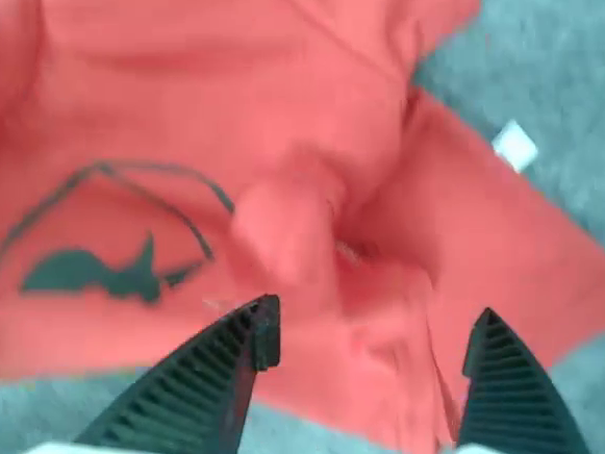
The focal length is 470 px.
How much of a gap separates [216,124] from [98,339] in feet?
0.348

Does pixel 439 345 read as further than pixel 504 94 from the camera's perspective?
Yes

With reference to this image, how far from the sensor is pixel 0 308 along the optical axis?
201 mm

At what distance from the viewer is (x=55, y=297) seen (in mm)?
203

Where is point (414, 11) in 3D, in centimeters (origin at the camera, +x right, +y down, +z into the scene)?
(4.1, -7.9, 17.3)

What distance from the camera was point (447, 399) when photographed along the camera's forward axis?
0.222 m

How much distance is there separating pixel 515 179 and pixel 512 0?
6.6cm

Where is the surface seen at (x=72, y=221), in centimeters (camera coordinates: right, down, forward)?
(-9.5, -0.2, 19.7)

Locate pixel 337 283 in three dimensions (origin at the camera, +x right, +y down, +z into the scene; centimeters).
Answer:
(1.5, 2.4, 20.0)

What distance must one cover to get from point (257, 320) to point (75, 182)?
11.9cm

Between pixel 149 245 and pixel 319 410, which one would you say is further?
pixel 319 410

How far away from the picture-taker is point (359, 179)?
19.1 cm

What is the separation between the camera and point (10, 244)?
19.6cm

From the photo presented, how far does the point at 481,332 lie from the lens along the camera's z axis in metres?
0.109

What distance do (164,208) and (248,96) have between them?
59 mm

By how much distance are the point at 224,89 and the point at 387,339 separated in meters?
0.130

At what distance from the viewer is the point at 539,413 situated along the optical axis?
83 millimetres

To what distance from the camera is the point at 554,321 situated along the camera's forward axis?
207mm

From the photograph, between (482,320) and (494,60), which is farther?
(494,60)

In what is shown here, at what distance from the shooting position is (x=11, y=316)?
202 millimetres

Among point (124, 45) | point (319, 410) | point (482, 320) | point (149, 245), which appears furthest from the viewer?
point (319, 410)

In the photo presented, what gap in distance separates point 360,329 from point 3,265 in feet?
0.505

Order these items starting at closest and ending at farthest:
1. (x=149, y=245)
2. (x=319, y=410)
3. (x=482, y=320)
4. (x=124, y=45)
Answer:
(x=482, y=320) → (x=124, y=45) → (x=149, y=245) → (x=319, y=410)
